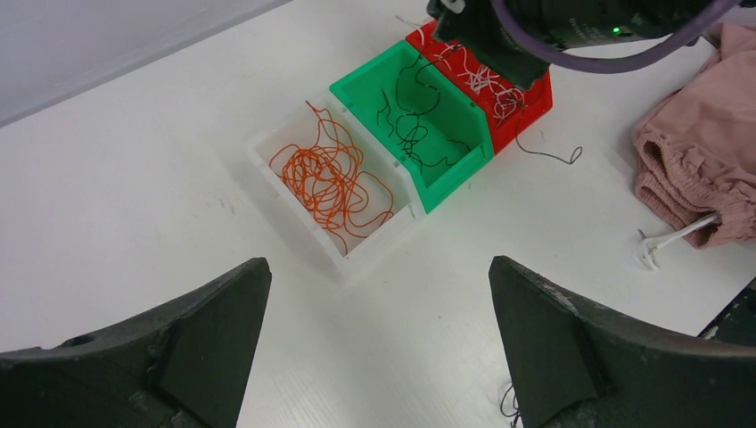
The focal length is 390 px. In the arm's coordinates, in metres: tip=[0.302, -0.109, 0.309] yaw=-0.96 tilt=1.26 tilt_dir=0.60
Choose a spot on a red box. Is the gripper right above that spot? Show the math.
Red box: pixel (495, 100)
Where the gripper would land: (370, 330)
Offset right in the image ≈ 0.159 m
Offset up in the image ≈ 0.282 m
Image right, in the arm's axes = (cos(yaw), sin(yaw)) = (cos(-0.96), sin(-0.96)) = (0.574, -0.819)
Image up, in the arm's axes = (-sin(yaw), cos(yaw)) = (0.819, 0.574)
Move = offset right × image right + offset up × image up = 0.159 × (0.574, -0.819) + 0.282 × (0.819, 0.574) = (0.322, 0.032) m
New position = tip + move = (0.302, -0.109) + (0.322, 0.032) = (0.624, -0.077) m
Distance to move = √(0.322² + 0.032²) = 0.324 m
Lined up (within 0.02 m)? 0.324 ≥ 0.02, so no
